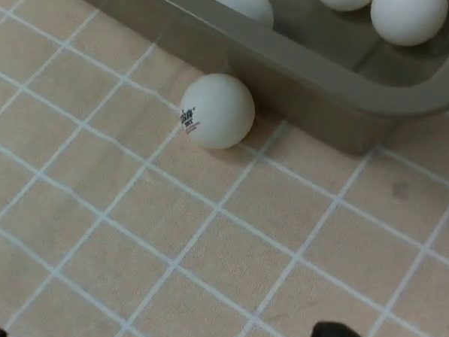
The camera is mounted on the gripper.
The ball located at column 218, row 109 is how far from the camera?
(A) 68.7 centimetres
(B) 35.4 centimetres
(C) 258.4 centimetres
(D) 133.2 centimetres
(B)
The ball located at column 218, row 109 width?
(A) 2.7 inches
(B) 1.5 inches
(B)
